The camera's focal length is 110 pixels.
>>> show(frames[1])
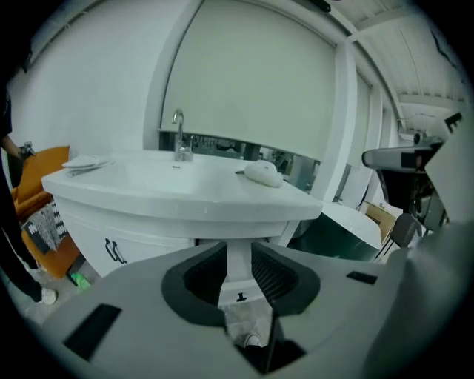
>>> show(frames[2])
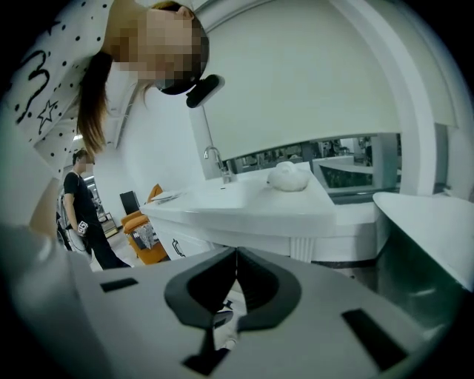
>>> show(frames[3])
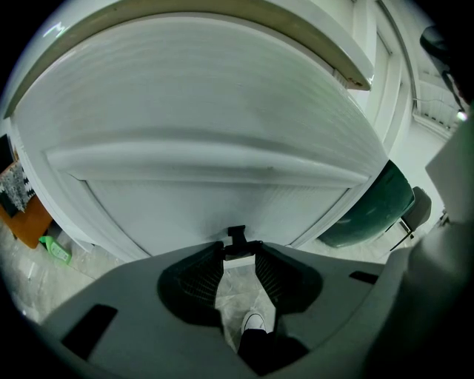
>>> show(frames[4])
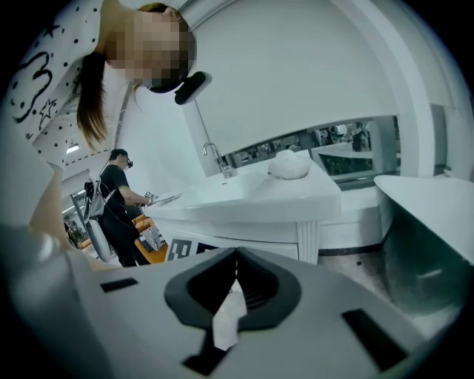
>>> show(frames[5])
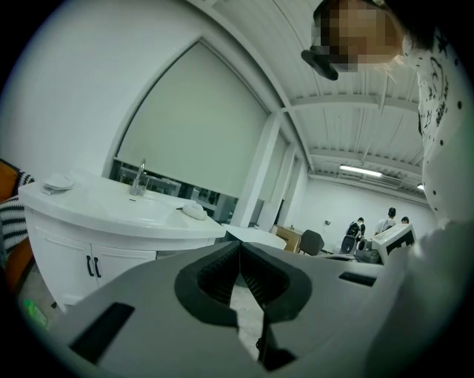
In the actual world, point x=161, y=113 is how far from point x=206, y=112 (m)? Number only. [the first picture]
0.334

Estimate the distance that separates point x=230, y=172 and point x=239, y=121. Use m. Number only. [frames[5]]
0.711

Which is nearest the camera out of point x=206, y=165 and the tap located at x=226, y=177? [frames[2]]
tap located at x=226, y=177

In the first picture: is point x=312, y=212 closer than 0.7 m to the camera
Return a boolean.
true

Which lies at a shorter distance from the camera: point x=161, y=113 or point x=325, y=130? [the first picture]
point x=161, y=113

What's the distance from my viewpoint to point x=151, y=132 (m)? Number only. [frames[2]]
1.184

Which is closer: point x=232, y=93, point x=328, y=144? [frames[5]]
point x=232, y=93

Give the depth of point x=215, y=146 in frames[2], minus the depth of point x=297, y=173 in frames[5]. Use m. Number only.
-1.981

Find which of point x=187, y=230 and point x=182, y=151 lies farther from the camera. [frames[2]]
point x=182, y=151

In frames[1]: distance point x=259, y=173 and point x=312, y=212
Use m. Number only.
0.249

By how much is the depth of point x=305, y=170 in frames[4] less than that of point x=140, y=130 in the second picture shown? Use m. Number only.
1.035

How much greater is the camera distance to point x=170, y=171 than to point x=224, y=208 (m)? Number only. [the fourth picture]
0.910

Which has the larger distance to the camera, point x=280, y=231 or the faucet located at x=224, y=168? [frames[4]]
faucet located at x=224, y=168

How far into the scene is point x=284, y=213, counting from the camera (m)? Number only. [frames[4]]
0.182

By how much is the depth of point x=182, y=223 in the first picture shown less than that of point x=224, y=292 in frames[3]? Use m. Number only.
0.154

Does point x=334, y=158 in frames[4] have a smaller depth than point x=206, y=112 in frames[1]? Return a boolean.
false

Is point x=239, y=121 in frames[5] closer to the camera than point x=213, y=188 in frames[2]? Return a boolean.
false

